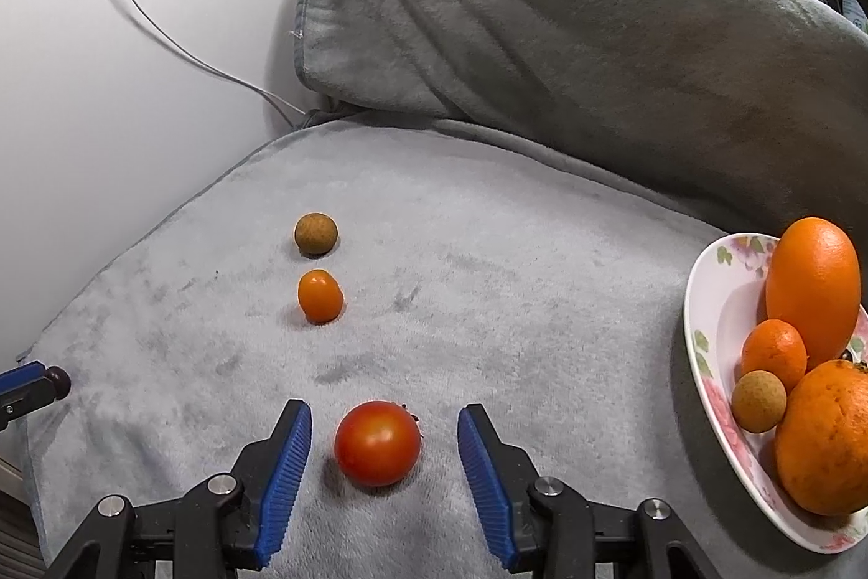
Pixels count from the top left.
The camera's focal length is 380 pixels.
The real-world width of the red tomato @ column 378, row 444 is close to 3 cm.
Looking at the kumquat @ column 321, row 295 and the glazed bowl @ column 707, row 357, what sits nearer the lens is the glazed bowl.
